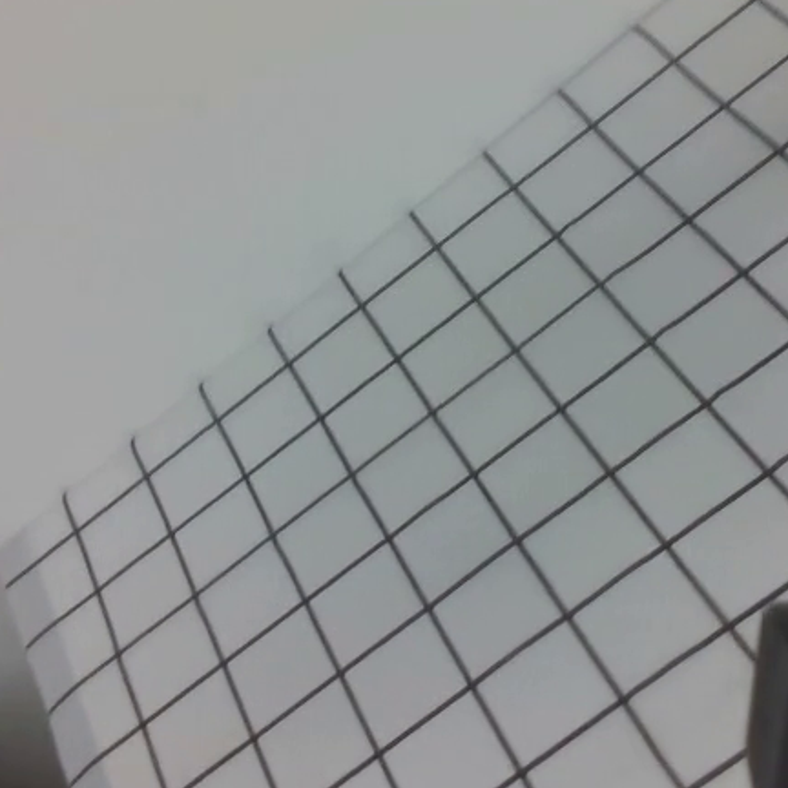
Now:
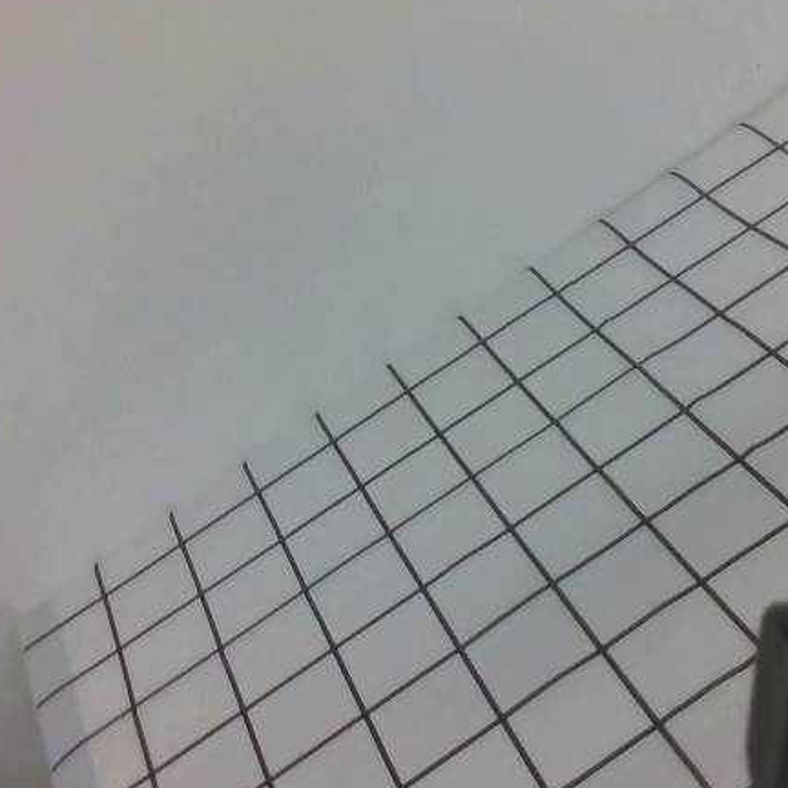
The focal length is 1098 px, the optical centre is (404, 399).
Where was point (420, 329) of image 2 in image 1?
[370, 233]
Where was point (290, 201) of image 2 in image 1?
[210, 136]
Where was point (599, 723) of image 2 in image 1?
[565, 695]
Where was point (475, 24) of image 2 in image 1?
out of view
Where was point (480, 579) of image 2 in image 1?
[446, 531]
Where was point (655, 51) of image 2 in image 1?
out of view
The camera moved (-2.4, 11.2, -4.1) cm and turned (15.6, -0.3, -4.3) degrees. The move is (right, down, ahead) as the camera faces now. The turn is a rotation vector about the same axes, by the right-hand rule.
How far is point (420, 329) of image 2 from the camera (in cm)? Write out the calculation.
In image 1: (370, 233)
Lens distortion: small
Without the rotation = (370, 233) rotated by (-15.6, 0.3, 4.3) degrees = (377, 532)
Shift in y = 532 - 329 = 203 px
Pixels from centre = 532 - 399 = 133 px
Depth = (focal length * move down - pixels from centre * move ahead) / shift = (1098 * 11.2 - 133 * (-4.1)) / 203 = (12297.6 - (-545.3)) / 203 = 12842.9 / 203 = 63.3 cm
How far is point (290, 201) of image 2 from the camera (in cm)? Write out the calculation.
In image 1: (210, 136)
Lens distortion: small
Without the rotation = (210, 136) rotated by (-15.6, 0.3, 4.3) degrees = (230, 427)
Shift in y = 427 - 201 = 226 px
Pixels from centre = 427 - 399 = 28 px
Depth = (focal length * move down - pixels from centre * move ahead) / shift = (1098 * 11.2 - 28 * (-4.1)) / 226 = (12297.6 - (-114.8)) / 226 = 12412.4 / 226 = 54.9 cm
